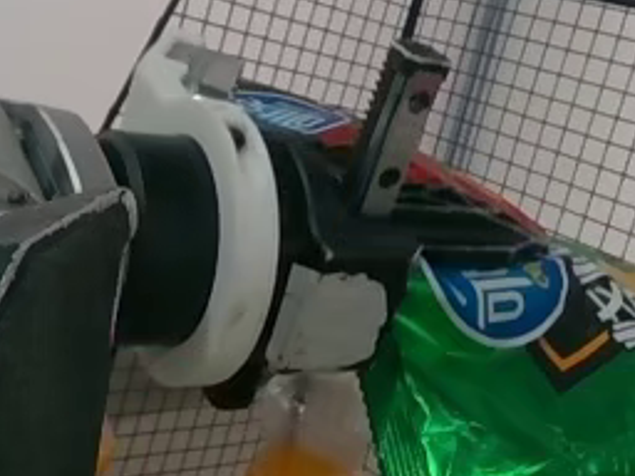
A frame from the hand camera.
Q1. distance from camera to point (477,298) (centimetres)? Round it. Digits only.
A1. 21

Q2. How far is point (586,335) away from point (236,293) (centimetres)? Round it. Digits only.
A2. 8

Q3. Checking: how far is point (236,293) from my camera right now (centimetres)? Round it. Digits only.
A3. 20

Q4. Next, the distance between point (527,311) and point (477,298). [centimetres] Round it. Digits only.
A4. 1

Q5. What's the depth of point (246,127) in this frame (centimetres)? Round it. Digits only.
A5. 21

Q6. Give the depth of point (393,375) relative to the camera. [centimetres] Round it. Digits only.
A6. 21

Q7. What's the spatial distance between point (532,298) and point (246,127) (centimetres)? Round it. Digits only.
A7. 7

